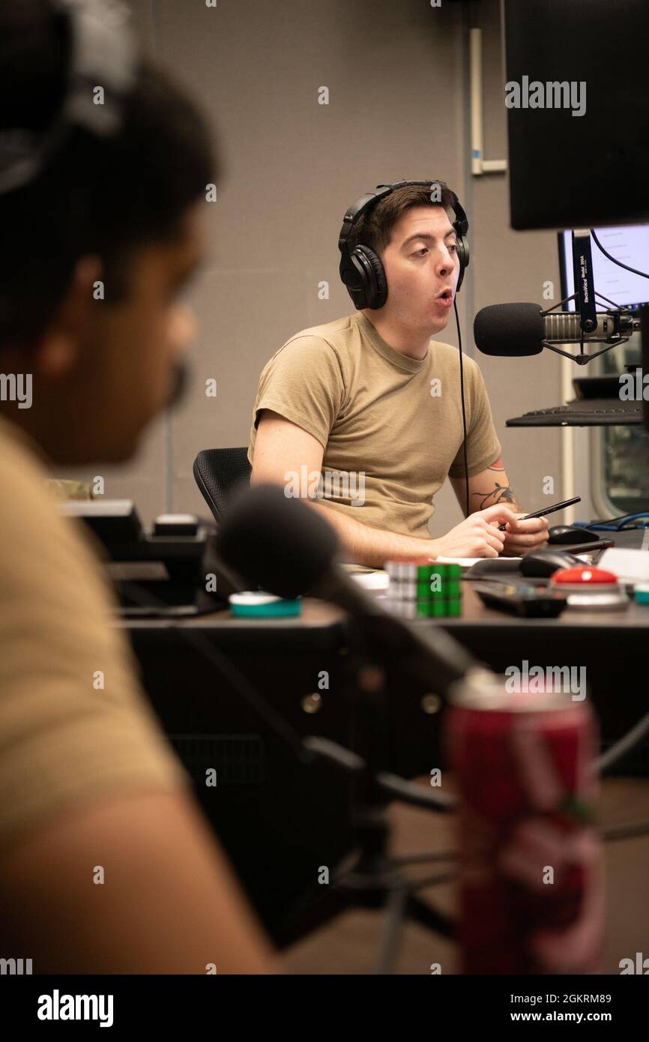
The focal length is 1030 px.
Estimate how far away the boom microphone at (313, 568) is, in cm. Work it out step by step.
Edge pixels: (221, 518), (476, 665)
Physical span across the line of sight ≈ 19.7 cm
Span in pixels = √((476 − 221)² + (665 − 518)²) = 294 px
Depth = focal length × physical span / span in pixels = 1030 × 19.7 / 294 = 69.0 cm
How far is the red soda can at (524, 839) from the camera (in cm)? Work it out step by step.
Edge pixels: (481, 668), (487, 974)
Physical span across the line of sight ≈ 13.0 cm
Span in pixels = √((487 − 481)² + (974 − 668)²) = 306 px
Depth = focal length × physical span / span in pixels = 1030 × 13.0 / 306 = 43.8 cm
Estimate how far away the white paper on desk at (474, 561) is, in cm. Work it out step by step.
Edge pixels: (435, 561), (521, 561)
Physical span across the line of sight ≈ 12.5 cm
Span in pixels = 521 − 435 = 86 px
Depth = focal length × physical span / span in pixels = 1030 × 12.5 / 86 = 149.7 cm
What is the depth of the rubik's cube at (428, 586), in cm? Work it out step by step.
Edge pixels: (387, 591), (462, 591)
Physical span across the line of sight ≈ 7.6 cm
Span in pixels = 462 − 387 = 75 px
Depth = focal length × physical span / span in pixels = 1030 × 7.6 / 75 = 104.4 cm
